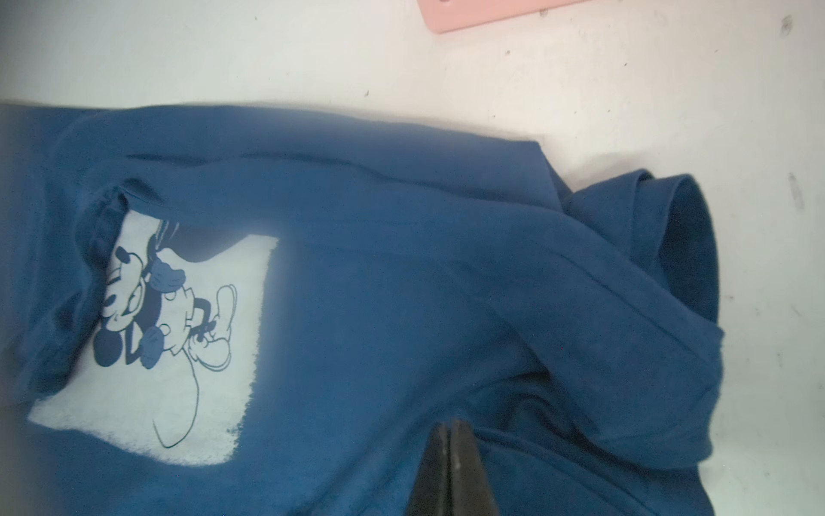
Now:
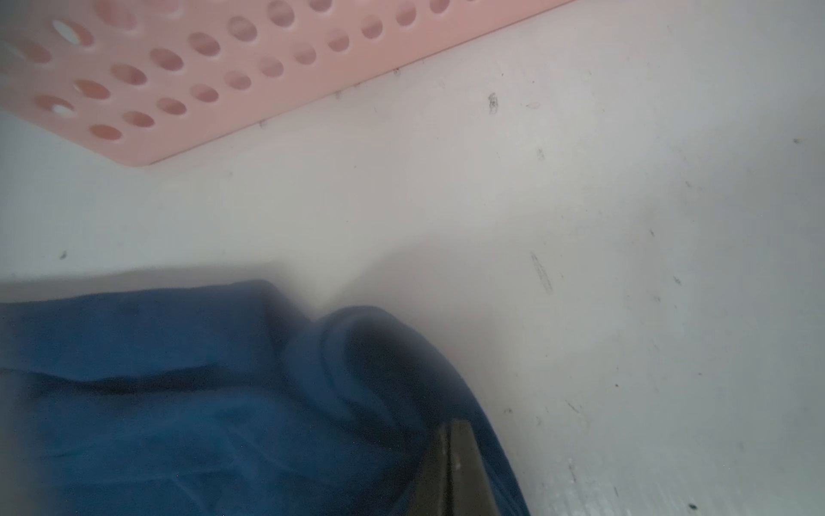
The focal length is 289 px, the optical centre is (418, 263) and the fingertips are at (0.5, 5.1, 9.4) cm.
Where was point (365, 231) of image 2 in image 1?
[624, 124]
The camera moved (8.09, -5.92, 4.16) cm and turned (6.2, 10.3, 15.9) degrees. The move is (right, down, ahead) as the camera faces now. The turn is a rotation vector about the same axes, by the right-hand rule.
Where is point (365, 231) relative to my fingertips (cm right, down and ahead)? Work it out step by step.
Same point in image 1: (624, 124)
Lens distortion: small
Without the rotation = (624, 124) rotated by (-6.2, -10.3, -15.9) degrees = (513, 134)
Parallax in x = 513 - 365 = 148 px
Pixels from centre = 513 - 418 = 95 px
Depth = (focal length · move right - pixels from centre · move ahead) / parallax = (289 · 8.09 - 95 · 4.16) / 148 = (2338.01 - 395.2) / 148 = 1942.81 / 148 = 13.1 cm
Right of the camera ≈ -2.4 cm
Down from the camera ≈ -1.3 cm
Offset = (right, down, depth) - fingertips = (-2.4, -1.3, 13.1) - (0.5, 5.1, 9.4) = (-2.9, -6.4, 3.7) cm
Between the fingers? no
